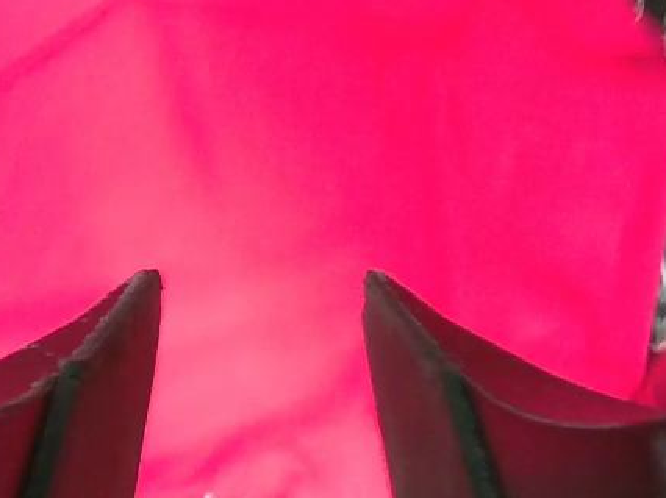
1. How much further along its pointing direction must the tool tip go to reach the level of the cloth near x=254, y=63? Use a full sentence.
The forward distance from the fingertips along the tool axis to the cloth near x=254, y=63 is 15.0 centimeters.
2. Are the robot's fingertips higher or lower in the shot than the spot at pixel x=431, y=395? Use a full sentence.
In the shot, the robot's fingertips appear higher than the spot at pixel x=431, y=395.
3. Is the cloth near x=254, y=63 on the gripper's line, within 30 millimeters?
No.
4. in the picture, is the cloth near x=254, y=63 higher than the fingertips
Yes.
